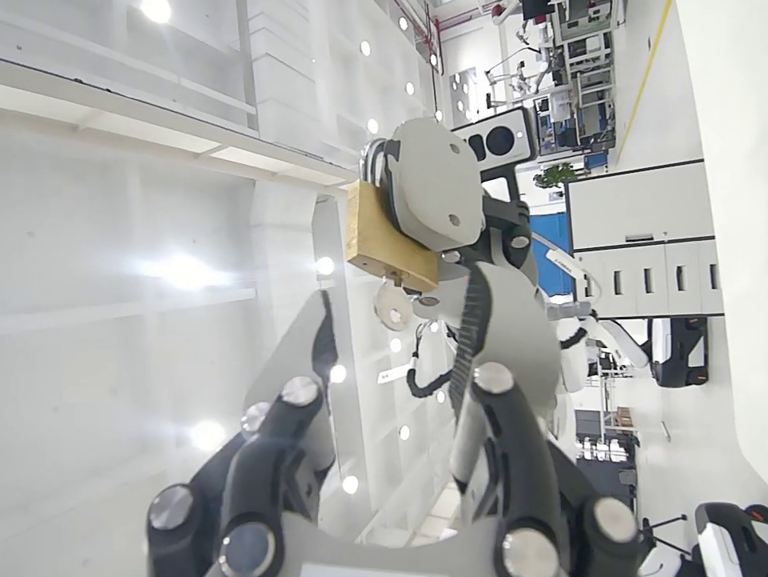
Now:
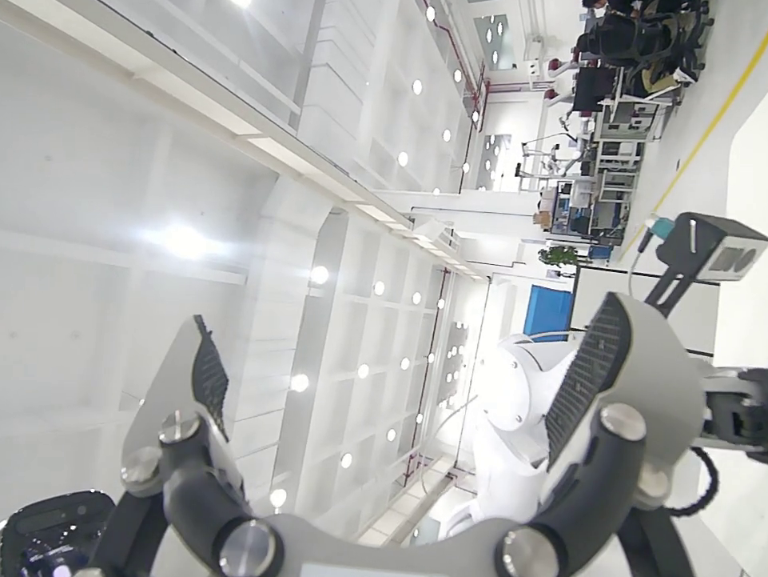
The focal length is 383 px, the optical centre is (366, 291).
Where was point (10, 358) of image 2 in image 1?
[54, 432]
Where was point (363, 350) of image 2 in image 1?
[389, 325]
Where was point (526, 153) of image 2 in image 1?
[492, 80]
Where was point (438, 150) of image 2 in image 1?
[405, 106]
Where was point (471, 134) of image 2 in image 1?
[434, 80]
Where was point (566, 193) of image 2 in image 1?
[544, 109]
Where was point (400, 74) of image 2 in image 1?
[344, 40]
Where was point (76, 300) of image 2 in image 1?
[97, 360]
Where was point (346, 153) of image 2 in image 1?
[314, 137]
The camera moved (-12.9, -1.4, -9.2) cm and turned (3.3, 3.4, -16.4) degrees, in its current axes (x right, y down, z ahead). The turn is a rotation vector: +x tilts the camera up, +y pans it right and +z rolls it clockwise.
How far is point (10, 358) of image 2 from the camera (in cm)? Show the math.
Same point in image 1: (54, 432)
Lens distortion: too large to triangulate
Depth ~ 250.7 cm
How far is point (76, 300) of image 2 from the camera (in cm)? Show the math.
Same point in image 1: (97, 360)
Lens distortion: too large to triangulate
Depth ~ 278.5 cm
